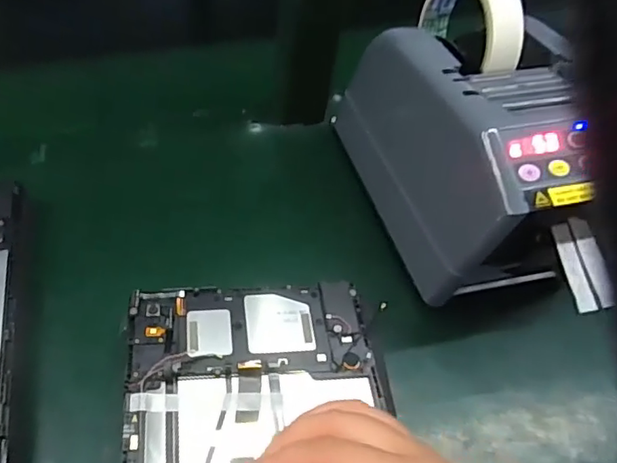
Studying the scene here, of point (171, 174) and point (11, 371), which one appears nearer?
point (11, 371)

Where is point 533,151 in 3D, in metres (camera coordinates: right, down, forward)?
(0.116, -0.042, 0.301)

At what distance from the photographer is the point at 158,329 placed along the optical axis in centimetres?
31.7

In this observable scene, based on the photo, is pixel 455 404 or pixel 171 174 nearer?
pixel 455 404

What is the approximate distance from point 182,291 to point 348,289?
0.356 ft

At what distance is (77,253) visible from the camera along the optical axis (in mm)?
350

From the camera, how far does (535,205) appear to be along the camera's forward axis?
28.9cm

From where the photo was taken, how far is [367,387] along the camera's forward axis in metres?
0.317

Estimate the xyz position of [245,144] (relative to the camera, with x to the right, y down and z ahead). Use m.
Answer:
(-0.056, -0.076, 0.456)

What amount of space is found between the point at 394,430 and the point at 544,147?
175mm

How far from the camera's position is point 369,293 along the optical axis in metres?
0.390

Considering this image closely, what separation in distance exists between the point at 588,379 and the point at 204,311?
0.816 feet

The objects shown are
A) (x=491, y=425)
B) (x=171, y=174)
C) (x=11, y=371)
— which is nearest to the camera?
(x=11, y=371)

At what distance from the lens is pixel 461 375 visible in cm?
36.6

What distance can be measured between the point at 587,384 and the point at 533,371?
31mm

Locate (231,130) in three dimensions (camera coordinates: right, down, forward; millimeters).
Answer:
(-71, -91, 467)

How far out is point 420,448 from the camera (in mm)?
208

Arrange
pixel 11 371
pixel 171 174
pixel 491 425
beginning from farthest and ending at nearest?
1. pixel 171 174
2. pixel 491 425
3. pixel 11 371

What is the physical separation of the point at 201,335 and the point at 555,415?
223mm

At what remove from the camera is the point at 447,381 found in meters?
0.362

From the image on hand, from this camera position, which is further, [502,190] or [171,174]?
[171,174]

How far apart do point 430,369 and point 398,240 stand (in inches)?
3.55

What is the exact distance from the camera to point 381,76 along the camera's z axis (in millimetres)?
393
